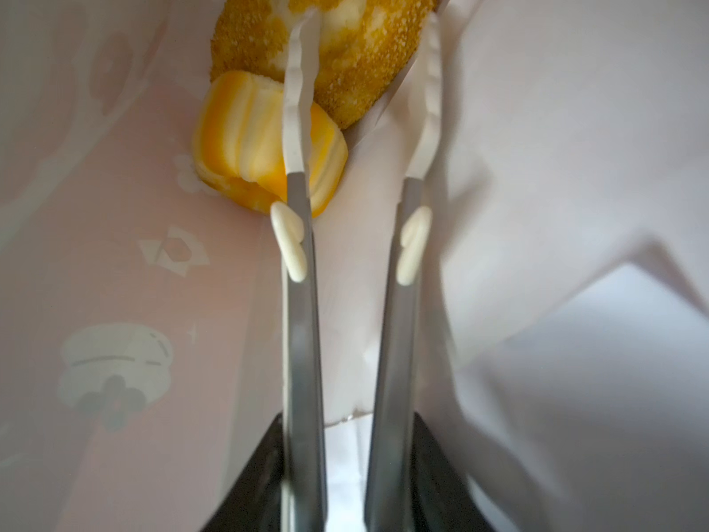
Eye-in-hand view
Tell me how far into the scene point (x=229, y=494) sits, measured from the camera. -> Approx. 0.07 metres.
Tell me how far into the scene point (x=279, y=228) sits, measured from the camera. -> Approx. 0.09 metres.
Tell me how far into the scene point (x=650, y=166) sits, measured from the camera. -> Approx. 0.06 metres.
